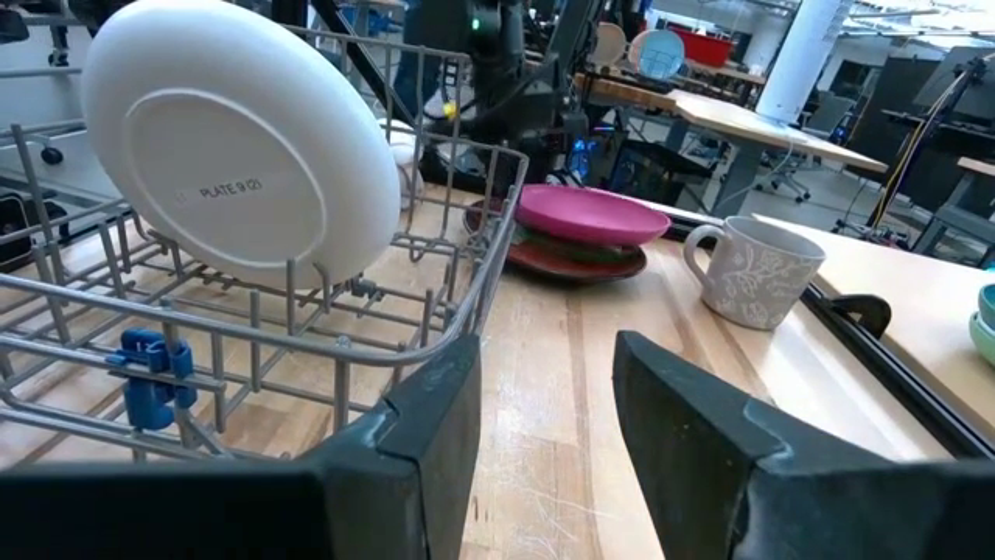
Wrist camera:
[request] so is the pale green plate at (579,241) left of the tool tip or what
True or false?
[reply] False
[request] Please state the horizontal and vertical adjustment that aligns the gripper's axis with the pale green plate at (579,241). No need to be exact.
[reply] 0.07m right, 0.09m down
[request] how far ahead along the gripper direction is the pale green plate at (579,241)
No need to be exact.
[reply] 0.40m
